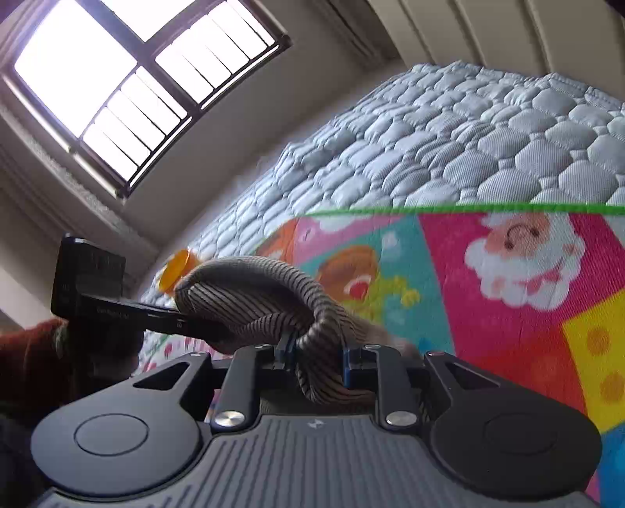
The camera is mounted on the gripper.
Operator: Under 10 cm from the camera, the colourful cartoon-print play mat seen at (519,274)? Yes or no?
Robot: No
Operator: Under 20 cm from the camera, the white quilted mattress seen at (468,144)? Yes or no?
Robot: No
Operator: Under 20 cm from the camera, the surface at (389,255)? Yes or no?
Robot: No
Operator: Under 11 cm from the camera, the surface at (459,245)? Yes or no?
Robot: No
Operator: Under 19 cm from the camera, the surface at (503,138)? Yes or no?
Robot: No
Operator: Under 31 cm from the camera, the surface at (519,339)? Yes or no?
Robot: Yes
